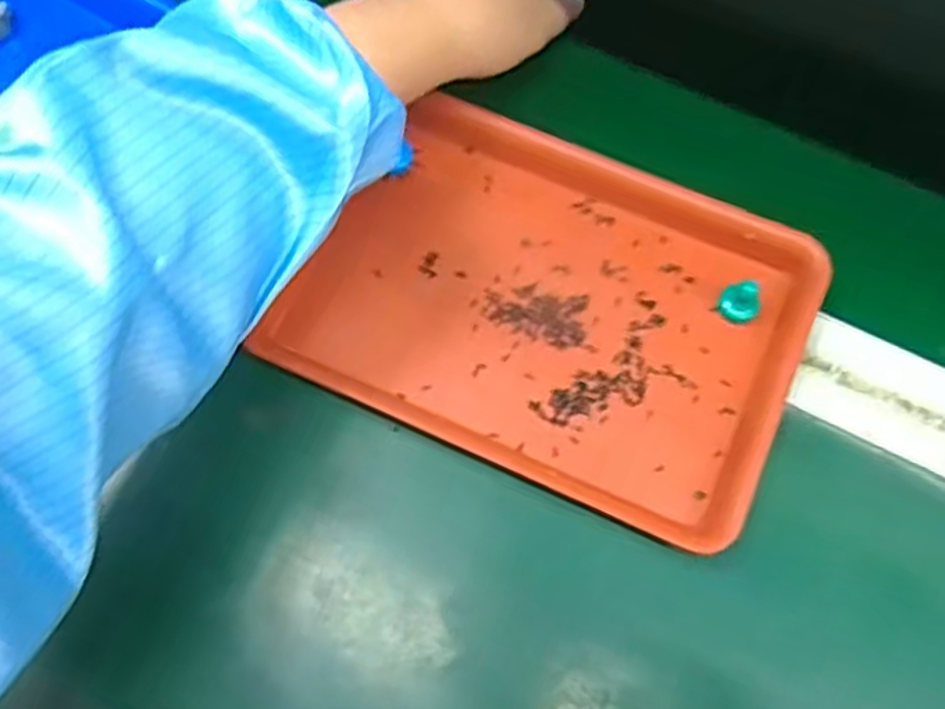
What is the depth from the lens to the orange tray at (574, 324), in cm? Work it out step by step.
Edges: (340, 213), (785, 409)
Real span parallel to the image plane ≈ 22.6 cm
Apparent span = sqrt((785 - 340)^2 + (409 - 213)^2) = 486 px
Focal length ≈ 850 px
Distance = focal length * real span / apparent span = 850 * 22.6 / 486 = 39.5 cm
